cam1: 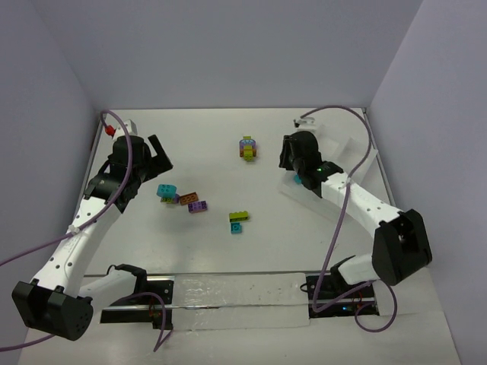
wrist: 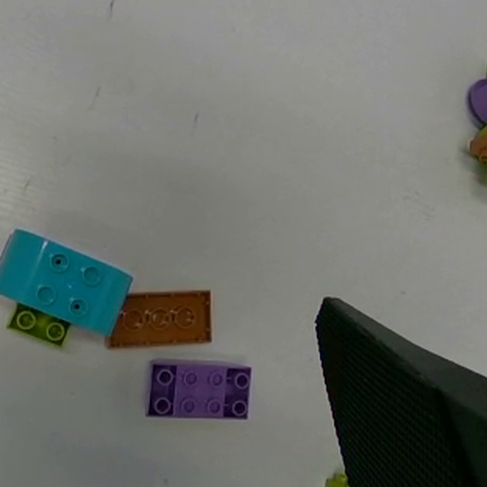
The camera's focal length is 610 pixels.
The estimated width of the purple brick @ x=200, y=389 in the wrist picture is three centimetres.
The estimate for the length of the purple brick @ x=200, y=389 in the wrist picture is six centimetres.
